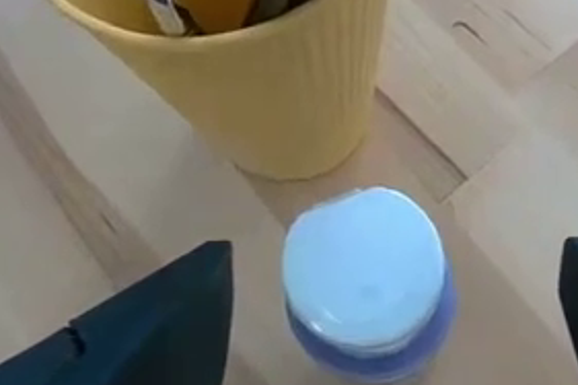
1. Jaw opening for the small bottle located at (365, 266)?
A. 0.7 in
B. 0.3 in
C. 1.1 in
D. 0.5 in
C
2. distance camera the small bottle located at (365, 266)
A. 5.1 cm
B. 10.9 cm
B
